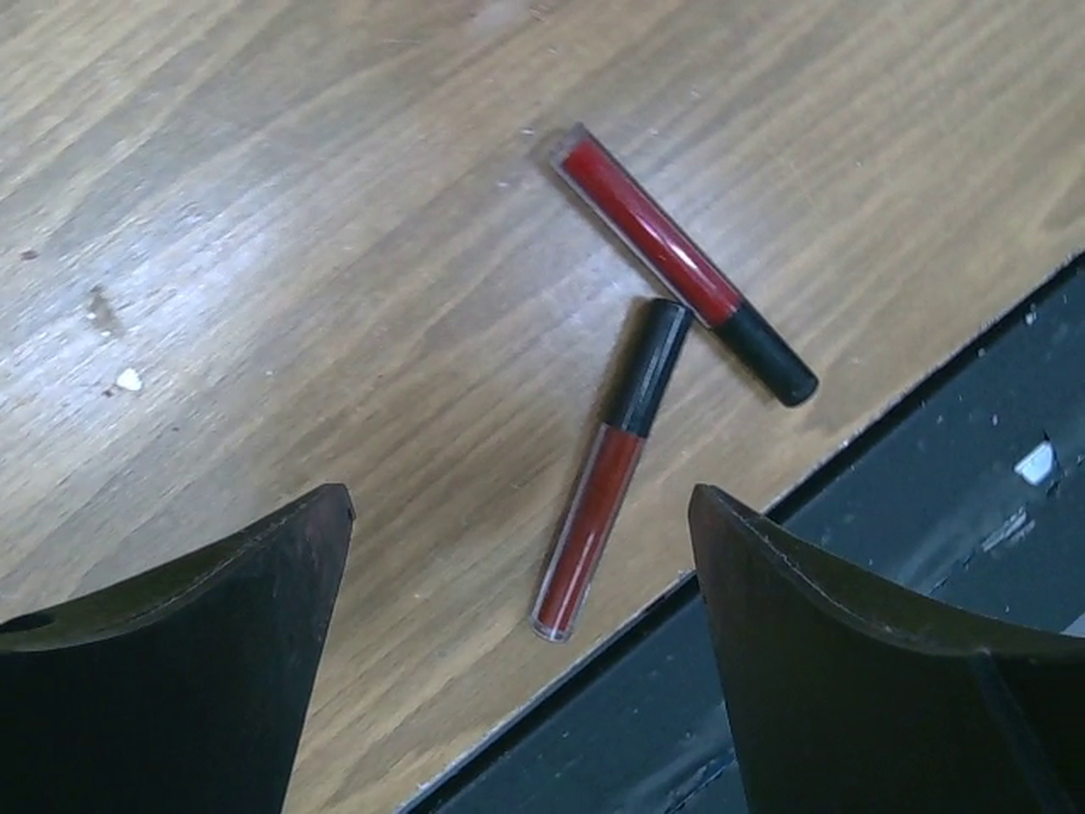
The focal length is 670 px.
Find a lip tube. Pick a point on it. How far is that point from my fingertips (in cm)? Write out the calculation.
Where the fingertips would meet: pixel (518, 499), depth ≈ 14.9 cm
Lip tube: pixel (656, 346), depth ≈ 18.5 cm
Forward = object depth - fingertip depth = 18.5 - 14.9 = 3.6 cm
Right of the fingertips ≈ 3.7 cm
Down from the fingertips ≈ -3.8 cm
Straight-line distance = √(forward² + right² + down²) = √(3.6² + 3.7² + (-3.8)²) = 6.4 cm
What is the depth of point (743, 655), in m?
0.11
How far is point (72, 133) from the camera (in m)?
0.15
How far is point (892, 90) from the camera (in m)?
0.20
